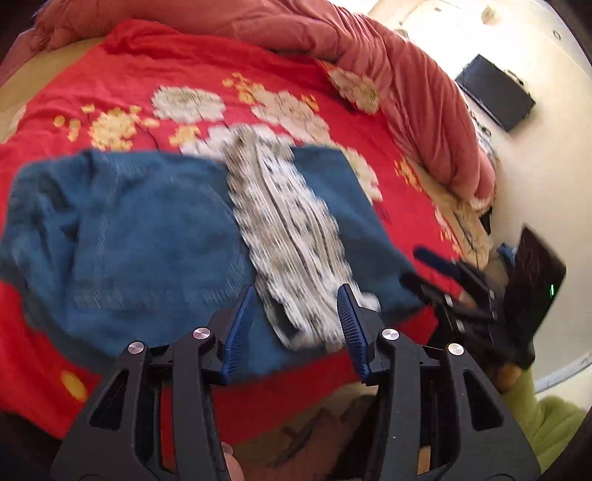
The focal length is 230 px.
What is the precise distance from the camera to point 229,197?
0.587ft

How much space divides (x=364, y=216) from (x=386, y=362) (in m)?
0.202

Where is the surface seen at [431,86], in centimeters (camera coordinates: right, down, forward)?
(40.9, -45.2, 48.3)

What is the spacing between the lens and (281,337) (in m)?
0.132

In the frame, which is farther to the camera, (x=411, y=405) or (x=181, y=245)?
(x=181, y=245)

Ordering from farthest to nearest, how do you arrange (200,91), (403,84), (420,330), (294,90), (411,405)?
(403,84) → (294,90) → (200,91) → (420,330) → (411,405)

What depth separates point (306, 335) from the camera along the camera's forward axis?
13.1 cm

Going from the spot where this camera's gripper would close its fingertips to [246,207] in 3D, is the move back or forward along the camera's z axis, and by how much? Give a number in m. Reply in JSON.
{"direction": "forward", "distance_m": 0.040}

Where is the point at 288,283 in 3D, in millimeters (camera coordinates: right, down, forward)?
(-5, 31, 148)

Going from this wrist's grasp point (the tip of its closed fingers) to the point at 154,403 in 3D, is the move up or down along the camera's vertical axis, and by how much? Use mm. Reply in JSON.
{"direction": "down", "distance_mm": 21}

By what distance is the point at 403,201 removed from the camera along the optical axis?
39.1 centimetres

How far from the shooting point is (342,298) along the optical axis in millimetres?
111

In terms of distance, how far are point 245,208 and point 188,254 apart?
58 mm

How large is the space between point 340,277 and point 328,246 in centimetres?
2.6

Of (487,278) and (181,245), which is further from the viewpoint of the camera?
(487,278)

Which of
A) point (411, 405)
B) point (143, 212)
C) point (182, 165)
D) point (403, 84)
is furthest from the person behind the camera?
point (403, 84)

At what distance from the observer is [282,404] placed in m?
0.146

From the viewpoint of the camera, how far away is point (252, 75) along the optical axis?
0.394 m

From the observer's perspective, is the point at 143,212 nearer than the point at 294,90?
Yes

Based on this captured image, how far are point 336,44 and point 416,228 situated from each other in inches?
20.60

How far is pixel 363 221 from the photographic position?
0.233m

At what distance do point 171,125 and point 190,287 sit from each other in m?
0.208

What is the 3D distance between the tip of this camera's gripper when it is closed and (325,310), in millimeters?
32

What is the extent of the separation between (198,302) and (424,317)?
0.279 metres

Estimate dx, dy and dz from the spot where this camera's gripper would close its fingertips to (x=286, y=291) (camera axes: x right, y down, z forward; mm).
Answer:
(-5, 1, 14)

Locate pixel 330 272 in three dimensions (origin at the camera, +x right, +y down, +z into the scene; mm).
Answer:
(27, 28, 173)

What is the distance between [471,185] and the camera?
1.933ft
